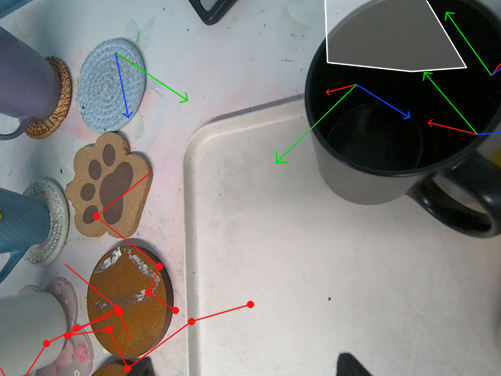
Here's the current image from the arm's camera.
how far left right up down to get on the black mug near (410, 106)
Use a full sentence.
You point straight at the black mug near (410, 106) after moving 124mm right and 76mm up.
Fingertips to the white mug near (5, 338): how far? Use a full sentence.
The white mug near (5, 338) sits 282mm from the gripper's fingertips.
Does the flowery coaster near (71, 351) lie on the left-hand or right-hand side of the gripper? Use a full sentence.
Relative to the end effector, the flowery coaster near (71, 351) falls on the left.
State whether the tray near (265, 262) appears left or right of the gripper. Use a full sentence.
Compared with the jaws, the tray near (265, 262) is off to the right.
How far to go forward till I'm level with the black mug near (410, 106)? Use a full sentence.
Looking down the gripper's axis, the fingertips are behind the black mug near (410, 106) by 136mm.
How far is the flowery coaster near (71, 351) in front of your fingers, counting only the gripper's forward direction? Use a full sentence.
Measured along the approach axis, the fingertips are short of the flowery coaster near (71, 351) by 150mm.
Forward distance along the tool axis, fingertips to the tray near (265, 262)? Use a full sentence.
To be level with the tray near (265, 262), the gripper must still advance 127mm.
